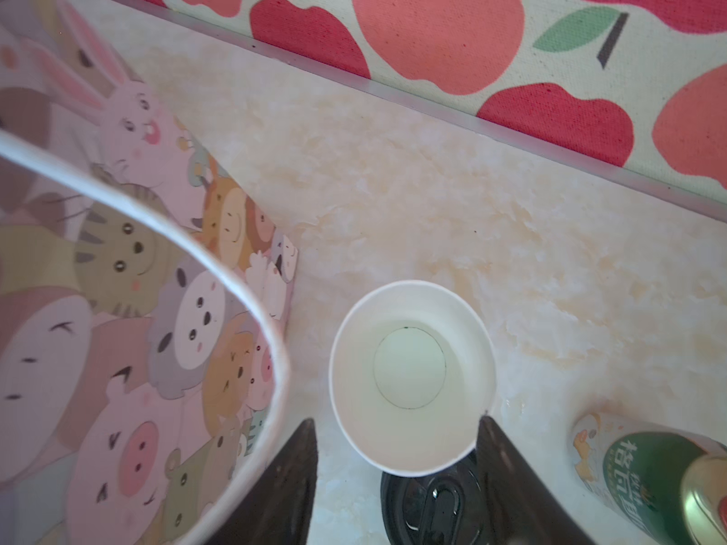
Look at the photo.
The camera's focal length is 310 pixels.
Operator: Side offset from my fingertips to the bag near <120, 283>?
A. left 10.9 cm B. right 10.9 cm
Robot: A
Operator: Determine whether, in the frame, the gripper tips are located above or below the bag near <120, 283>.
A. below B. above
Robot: A
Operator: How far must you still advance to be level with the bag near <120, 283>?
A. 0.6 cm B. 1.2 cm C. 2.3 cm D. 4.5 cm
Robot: D
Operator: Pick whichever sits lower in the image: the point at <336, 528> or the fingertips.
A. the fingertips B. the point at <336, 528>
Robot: B
